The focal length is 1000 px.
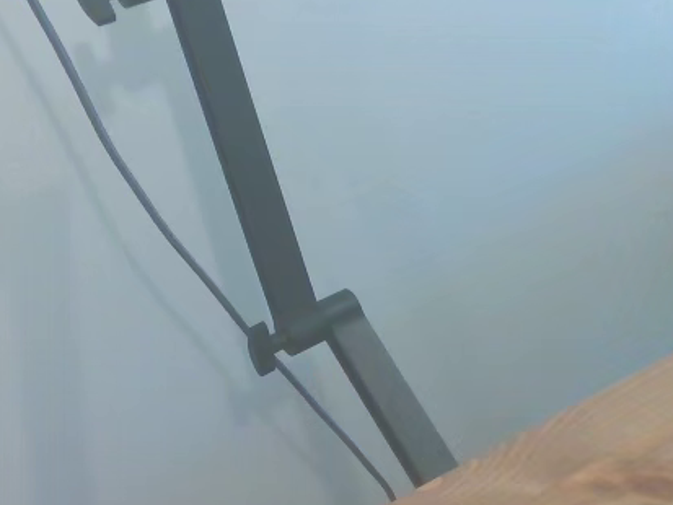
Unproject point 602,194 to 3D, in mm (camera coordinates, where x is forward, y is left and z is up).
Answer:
(953, -245, 53)

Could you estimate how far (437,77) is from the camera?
0.81 m

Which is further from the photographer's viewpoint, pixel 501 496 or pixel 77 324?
pixel 77 324

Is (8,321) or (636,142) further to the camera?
(636,142)

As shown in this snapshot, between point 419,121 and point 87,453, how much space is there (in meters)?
0.37

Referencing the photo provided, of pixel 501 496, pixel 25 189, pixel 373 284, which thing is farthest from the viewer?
pixel 373 284

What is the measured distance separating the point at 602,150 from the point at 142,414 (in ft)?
1.56

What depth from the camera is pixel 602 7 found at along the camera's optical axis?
87.1 centimetres

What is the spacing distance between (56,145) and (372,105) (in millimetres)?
247

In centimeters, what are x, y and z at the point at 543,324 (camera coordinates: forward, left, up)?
(97.4, -19.8, -7.0)

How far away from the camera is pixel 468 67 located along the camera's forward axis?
32.18 inches

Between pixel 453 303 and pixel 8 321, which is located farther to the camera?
pixel 453 303

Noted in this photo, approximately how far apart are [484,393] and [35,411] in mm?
437

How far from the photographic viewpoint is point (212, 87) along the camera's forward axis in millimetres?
574

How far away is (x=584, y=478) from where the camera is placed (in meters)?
0.51

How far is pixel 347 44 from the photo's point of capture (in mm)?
751

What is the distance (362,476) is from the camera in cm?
91.7

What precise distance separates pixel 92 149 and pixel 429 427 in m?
0.29

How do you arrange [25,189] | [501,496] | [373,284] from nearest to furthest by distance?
[501,496], [25,189], [373,284]

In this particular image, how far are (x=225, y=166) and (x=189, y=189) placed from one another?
0.15 m

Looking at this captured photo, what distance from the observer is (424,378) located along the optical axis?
0.92 m

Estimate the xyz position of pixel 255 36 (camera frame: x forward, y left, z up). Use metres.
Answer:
(0.709, 0.057, 0.151)

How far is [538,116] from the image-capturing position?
2.875 ft
